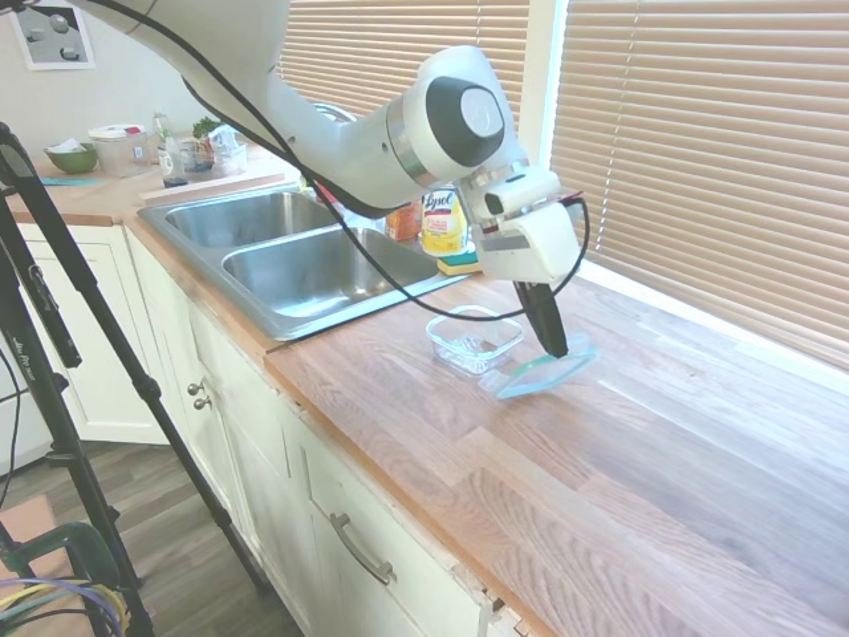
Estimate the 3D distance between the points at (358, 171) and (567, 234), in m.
0.211
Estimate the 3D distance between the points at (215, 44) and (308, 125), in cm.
15.8
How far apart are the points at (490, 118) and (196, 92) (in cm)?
25.0
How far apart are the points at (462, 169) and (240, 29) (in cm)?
21.8
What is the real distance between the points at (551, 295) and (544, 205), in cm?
11.8
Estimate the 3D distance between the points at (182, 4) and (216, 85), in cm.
7.3
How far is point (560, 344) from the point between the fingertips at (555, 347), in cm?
1.1
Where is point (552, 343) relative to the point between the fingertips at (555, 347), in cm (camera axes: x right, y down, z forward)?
-0.6, -0.5, -1.3
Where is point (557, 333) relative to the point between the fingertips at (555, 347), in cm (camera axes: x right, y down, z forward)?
0.0, -1.6, -1.4
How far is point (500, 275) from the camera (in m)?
0.646
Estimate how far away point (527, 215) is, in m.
0.513
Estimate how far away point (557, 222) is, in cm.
50.9
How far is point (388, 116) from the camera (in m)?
0.488
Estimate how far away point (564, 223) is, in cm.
51.0
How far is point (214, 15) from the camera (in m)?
0.309
